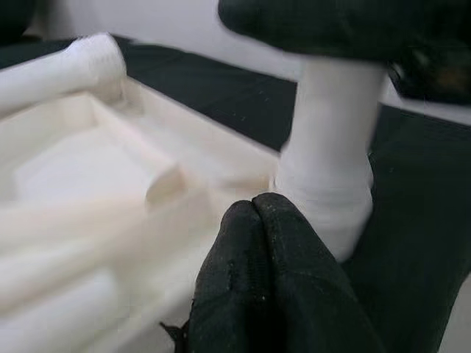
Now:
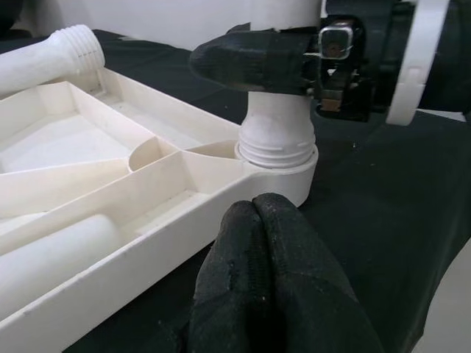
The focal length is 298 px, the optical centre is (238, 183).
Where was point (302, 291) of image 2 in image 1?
on the gripper
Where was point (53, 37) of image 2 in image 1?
[72, 47]
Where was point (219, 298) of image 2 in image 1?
on the gripper
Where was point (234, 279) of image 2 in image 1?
on the gripper
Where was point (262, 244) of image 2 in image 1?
on the gripper
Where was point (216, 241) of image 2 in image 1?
on the gripper
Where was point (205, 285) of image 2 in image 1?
on the gripper
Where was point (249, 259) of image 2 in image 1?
on the gripper
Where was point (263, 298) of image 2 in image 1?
on the gripper
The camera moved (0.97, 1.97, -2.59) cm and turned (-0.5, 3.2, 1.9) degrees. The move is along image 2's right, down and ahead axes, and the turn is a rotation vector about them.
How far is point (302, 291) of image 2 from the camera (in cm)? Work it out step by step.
Same point in image 1: it moves with the camera, so can't triangulate
Estimated depth: about 5.7 cm
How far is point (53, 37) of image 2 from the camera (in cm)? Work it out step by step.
Same point in image 1: (72, 47)
Lens distortion: too large to triangulate
Estimated depth: about 26.9 cm
